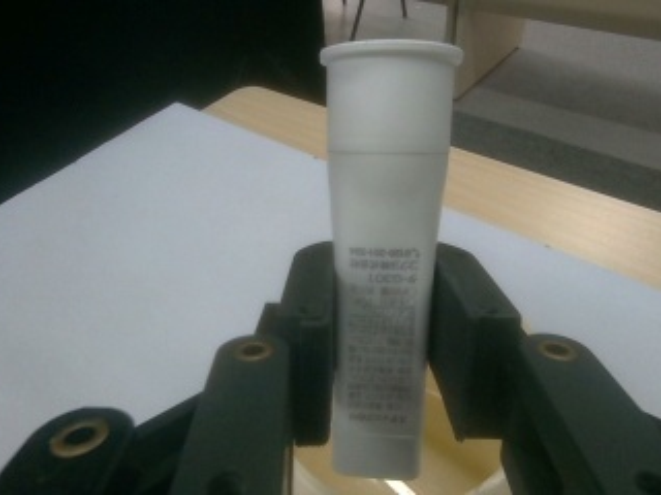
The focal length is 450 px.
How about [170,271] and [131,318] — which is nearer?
[131,318]

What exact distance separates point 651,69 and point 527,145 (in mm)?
758

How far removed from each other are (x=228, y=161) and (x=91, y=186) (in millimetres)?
120

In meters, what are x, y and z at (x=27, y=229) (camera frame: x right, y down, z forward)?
(-0.242, -0.014, 0.363)

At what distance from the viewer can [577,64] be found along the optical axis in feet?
6.025

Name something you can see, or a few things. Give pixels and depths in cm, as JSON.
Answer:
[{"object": "white tube", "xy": [385, 207], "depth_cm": 8.2}]

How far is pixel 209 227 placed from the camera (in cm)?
34.2

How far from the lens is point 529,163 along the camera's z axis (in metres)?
1.433

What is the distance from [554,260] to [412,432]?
238mm

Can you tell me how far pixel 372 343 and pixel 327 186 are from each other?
284 millimetres

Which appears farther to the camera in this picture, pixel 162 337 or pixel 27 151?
pixel 27 151

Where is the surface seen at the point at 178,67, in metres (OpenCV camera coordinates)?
(-0.269, -0.321, 0.799)

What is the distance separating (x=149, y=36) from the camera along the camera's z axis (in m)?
0.739

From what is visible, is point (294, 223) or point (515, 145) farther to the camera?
point (515, 145)

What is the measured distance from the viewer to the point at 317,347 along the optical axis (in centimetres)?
7.4

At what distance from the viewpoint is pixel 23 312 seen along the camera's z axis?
30.3 cm

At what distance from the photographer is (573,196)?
0.353m

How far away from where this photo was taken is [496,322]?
0.072 metres
